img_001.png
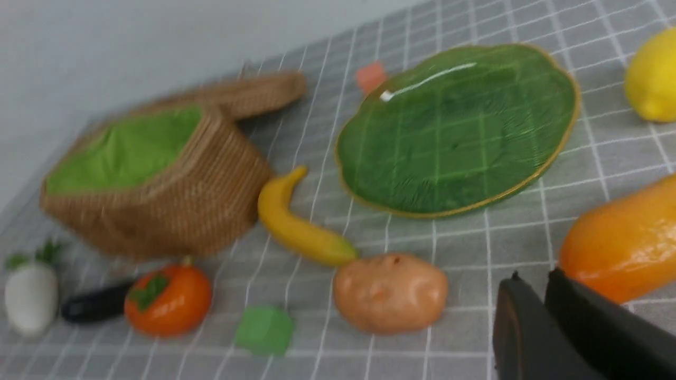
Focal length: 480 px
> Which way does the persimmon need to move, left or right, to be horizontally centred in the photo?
Right
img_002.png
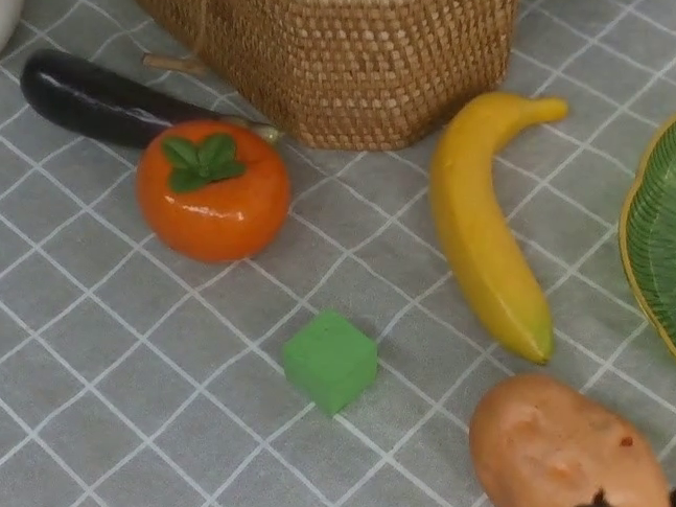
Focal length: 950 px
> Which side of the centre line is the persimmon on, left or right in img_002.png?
Left
